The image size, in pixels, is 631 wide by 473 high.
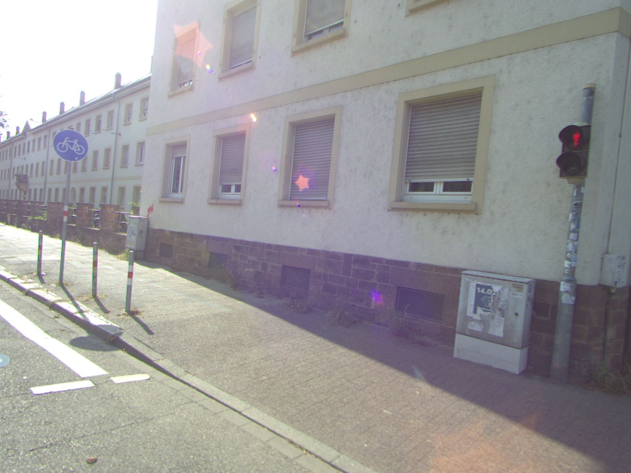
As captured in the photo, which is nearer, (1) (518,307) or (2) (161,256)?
(1) (518,307)

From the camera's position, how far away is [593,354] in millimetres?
4350

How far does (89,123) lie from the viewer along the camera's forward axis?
118ft

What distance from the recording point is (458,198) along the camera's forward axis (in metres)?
5.67

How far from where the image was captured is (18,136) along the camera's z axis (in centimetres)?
5296

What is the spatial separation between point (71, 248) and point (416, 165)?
13137mm

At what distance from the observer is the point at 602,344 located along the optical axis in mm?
4451

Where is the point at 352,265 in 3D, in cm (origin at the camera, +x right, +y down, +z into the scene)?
(64, 47, 661)

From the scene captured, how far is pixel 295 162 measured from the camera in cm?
801

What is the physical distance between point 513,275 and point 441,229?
117 centimetres

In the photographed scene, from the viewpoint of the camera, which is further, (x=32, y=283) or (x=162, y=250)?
(x=162, y=250)

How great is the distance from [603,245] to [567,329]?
104 cm

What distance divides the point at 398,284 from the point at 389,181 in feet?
5.29

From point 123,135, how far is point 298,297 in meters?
27.6

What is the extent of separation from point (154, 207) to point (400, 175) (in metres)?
8.53

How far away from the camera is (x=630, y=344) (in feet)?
15.5

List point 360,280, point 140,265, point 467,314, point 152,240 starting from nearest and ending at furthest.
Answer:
point 467,314 < point 360,280 < point 140,265 < point 152,240

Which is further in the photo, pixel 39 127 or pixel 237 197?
pixel 39 127

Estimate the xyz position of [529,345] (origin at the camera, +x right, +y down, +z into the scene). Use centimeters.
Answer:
(257, 126, 458)

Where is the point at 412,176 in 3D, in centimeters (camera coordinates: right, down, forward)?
(155, -91, 621)

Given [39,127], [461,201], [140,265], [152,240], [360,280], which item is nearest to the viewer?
[461,201]

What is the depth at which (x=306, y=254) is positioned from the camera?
739 centimetres

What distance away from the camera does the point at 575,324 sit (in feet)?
14.2
